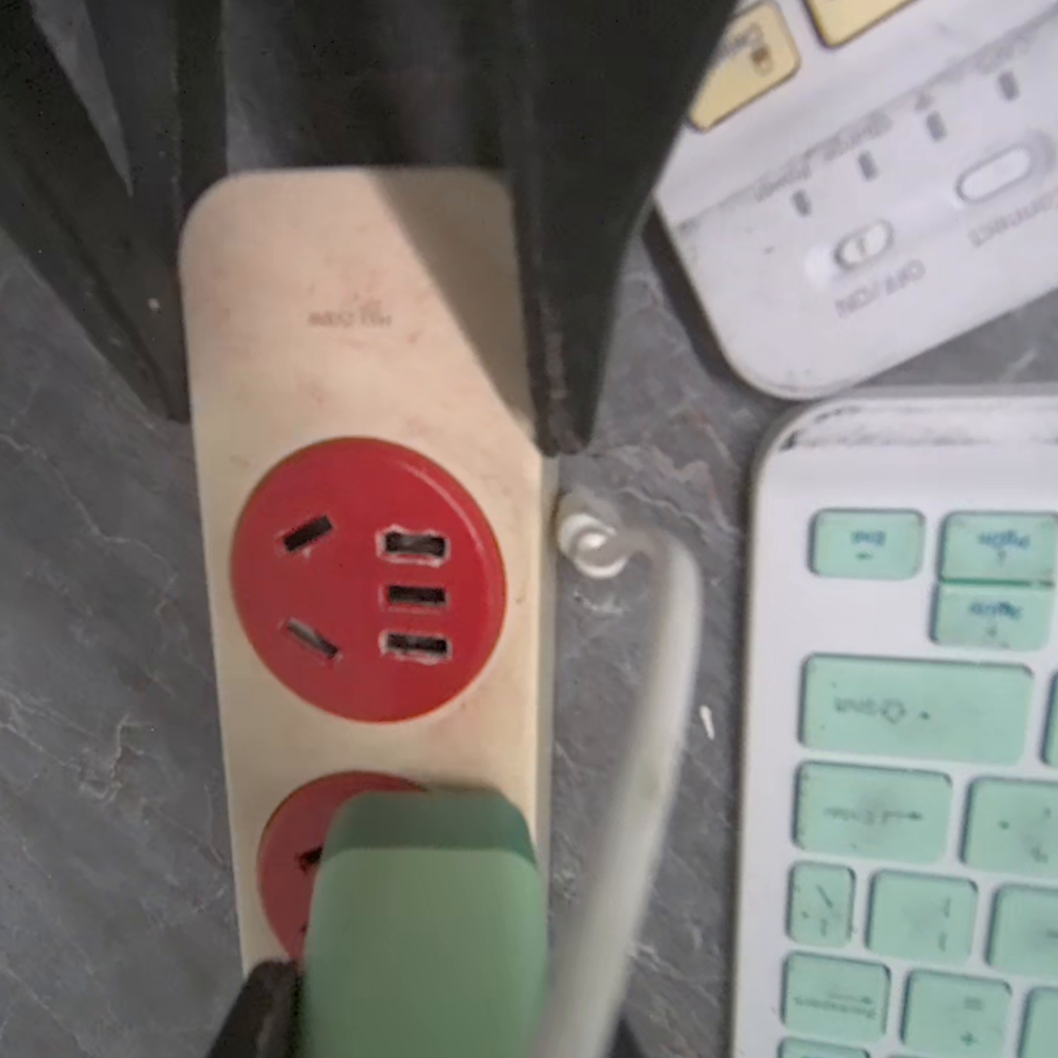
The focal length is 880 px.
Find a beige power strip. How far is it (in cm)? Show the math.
Location: (355, 331)
Edge pixels: (206, 574), (548, 543)
Size in pixels = sqrt((548 - 206)**2 + (574 - 543)**2) = 343 px
Actual size ~ 4.4 cm
Depth = focal length * actual size / size in pixels = 880 * 4.4 / 343 = 11.3 cm
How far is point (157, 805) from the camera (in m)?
0.177
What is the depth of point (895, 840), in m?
0.132
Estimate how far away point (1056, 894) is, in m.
0.129
